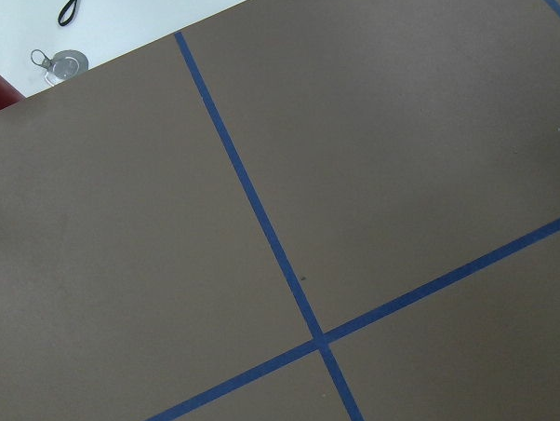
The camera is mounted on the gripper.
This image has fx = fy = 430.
**Question:** Find the distance between the spot at <275, 208> and the camera. (Unit: inches)
**Answer:** I'd say 17.7 inches.

**Question:** I'd like to know the distance between the spot at <463, 404> and the spot at <417, 362>. (Unit: inches)
**Answer:** About 2.0 inches, straight-line.

**Question:** Measure the spot at <22, 208> to the spot at <303, 389>, straight line. (Unit: inches)
**Answer:** They're about 14.2 inches apart.

**Question:** Tell me the distance from the camera to the spot at <417, 362>. (Unit: inches)
**Answer:** I'd estimate 15.3 inches.

**Question:** Say whether the spot at <303, 389> sits closer to the lens than the spot at <22, 208> does. (Y/N)
**Answer:** Y

**Question:** Can you tell how far the spot at <463, 404> is from the camera? (Unit: inches)
**Answer:** About 14.7 inches.

